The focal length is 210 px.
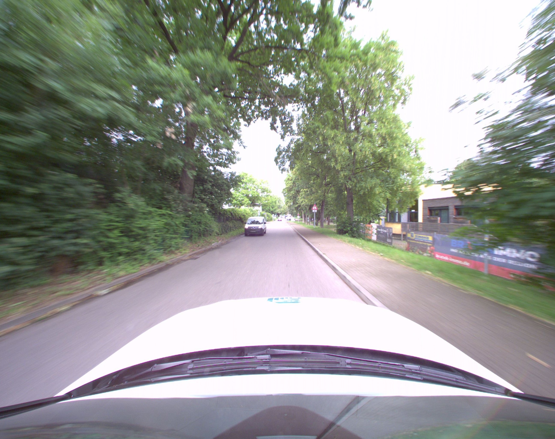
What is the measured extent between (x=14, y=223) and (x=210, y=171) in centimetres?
1019

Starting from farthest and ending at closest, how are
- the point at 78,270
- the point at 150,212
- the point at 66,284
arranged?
the point at 150,212, the point at 78,270, the point at 66,284

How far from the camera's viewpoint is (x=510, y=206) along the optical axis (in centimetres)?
385

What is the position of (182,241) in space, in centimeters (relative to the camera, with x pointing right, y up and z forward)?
(-445, -100, 930)

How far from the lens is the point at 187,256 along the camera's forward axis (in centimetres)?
862

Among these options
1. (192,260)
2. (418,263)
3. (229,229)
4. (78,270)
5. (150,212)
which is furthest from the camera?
(229,229)

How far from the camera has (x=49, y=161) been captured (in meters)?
3.92

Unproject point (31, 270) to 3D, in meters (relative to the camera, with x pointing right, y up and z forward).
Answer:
(-4.80, -0.99, 3.98)

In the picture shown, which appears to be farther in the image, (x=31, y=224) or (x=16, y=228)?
(x=31, y=224)

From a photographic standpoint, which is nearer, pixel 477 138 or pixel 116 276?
pixel 477 138

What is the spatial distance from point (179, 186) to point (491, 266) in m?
17.7

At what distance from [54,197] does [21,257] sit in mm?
1165

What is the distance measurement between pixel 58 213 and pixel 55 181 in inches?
30.3

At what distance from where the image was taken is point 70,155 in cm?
390

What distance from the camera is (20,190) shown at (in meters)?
3.63

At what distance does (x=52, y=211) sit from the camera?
4243 mm

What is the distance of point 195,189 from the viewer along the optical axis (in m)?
12.8

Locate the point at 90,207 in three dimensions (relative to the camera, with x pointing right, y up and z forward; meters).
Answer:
(-4.55, 0.26, 4.93)

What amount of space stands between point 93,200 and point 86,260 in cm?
152

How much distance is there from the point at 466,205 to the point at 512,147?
120cm

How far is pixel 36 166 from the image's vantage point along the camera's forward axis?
12.5ft

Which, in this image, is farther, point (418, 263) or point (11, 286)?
point (418, 263)

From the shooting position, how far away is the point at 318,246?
10.4 meters
